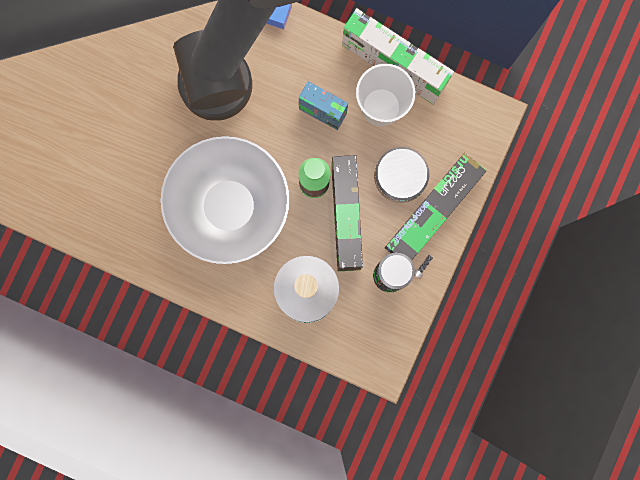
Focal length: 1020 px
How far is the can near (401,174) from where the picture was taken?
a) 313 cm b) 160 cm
b
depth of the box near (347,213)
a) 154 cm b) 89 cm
a
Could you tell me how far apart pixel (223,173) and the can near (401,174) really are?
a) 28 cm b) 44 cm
a
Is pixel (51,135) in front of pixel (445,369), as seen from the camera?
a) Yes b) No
a
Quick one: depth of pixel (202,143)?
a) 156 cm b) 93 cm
a
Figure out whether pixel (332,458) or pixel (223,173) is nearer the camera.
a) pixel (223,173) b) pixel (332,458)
a
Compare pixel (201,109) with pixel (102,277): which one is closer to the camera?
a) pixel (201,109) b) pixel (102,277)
a
